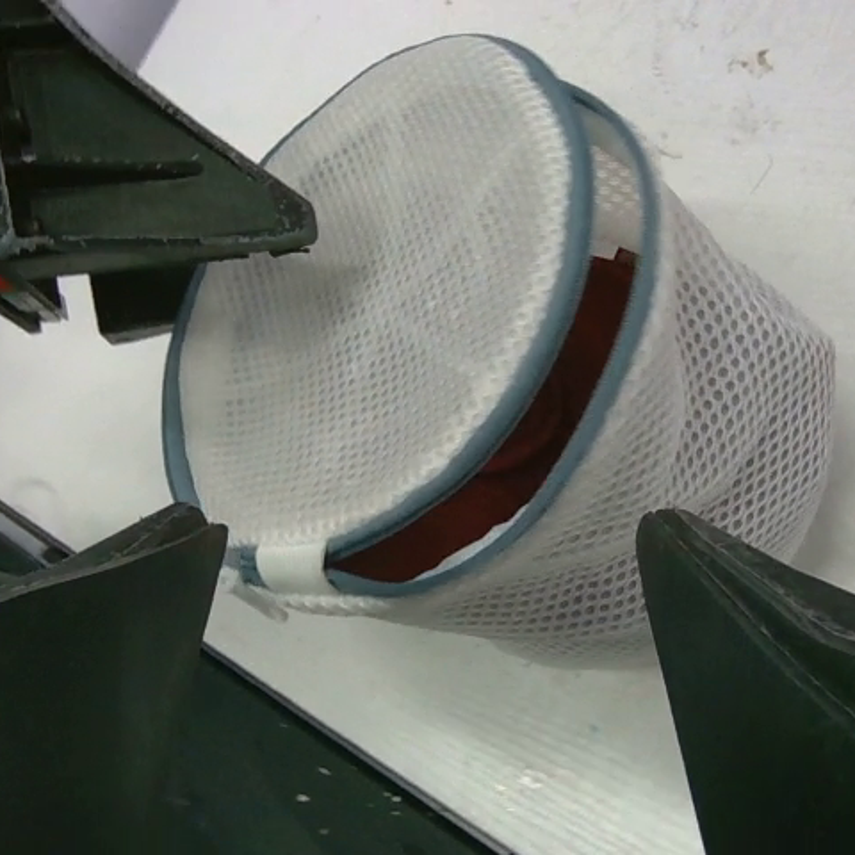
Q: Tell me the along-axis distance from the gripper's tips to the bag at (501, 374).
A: 0.044 m
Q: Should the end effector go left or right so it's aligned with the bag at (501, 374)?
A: Right
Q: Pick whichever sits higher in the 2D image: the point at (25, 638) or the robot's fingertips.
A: The robot's fingertips
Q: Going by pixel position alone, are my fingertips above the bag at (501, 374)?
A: No
